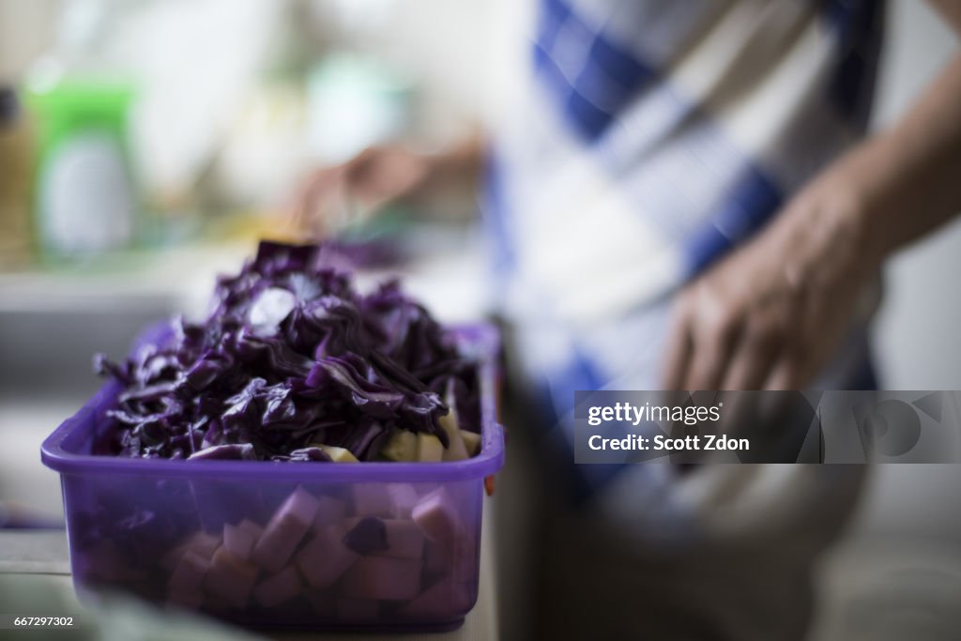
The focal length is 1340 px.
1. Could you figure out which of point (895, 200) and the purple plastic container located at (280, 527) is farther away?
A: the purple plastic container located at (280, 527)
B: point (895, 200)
B
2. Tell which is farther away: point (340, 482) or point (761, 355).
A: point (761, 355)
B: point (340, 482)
A
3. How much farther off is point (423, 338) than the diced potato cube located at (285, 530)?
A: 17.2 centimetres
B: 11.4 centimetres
B
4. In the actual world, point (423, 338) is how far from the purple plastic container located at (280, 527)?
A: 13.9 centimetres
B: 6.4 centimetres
A
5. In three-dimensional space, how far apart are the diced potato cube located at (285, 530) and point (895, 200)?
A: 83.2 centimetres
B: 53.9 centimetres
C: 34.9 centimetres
C
